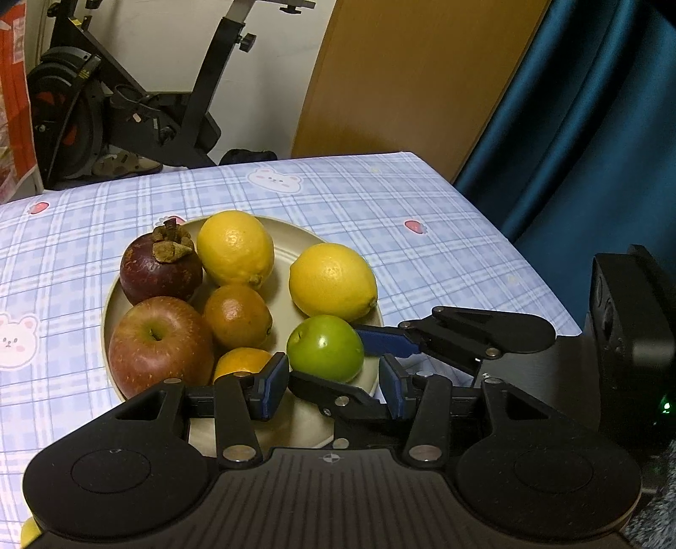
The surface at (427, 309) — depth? 27.8 cm
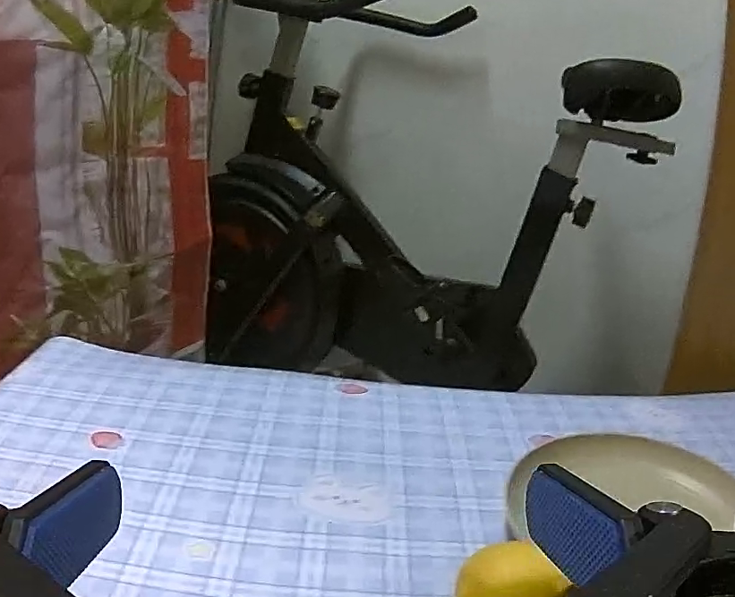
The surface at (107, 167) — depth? 98.5 cm
